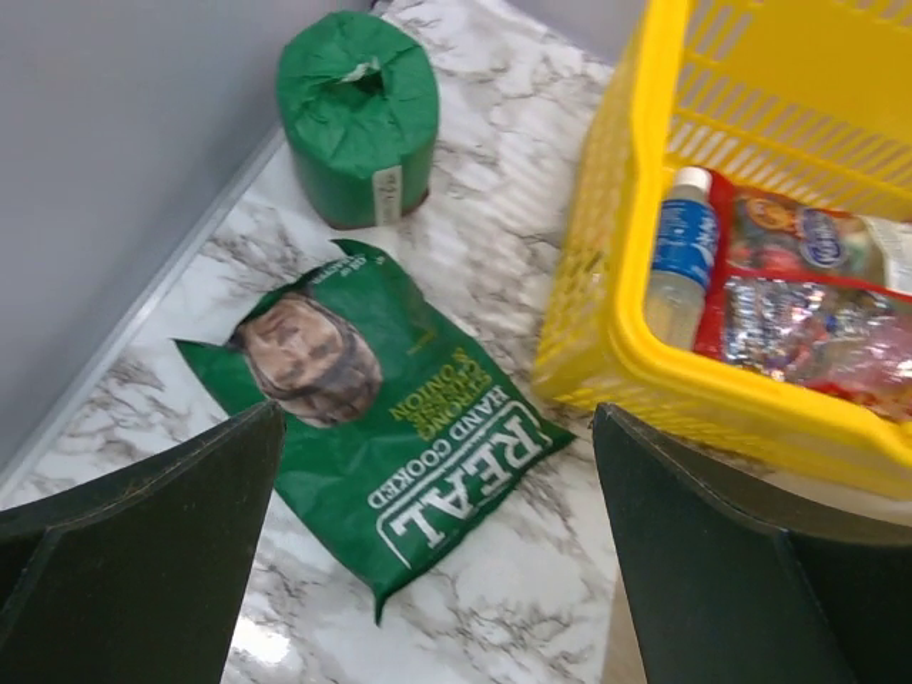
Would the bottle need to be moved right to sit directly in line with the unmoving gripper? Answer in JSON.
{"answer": false}
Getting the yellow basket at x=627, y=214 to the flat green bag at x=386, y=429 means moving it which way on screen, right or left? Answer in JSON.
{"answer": "left"}
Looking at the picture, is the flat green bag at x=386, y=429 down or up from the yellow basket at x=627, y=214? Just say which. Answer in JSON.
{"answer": "down"}
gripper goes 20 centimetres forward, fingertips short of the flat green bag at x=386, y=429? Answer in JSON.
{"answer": false}
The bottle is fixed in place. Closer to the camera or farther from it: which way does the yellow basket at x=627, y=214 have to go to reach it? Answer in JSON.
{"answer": "farther"}
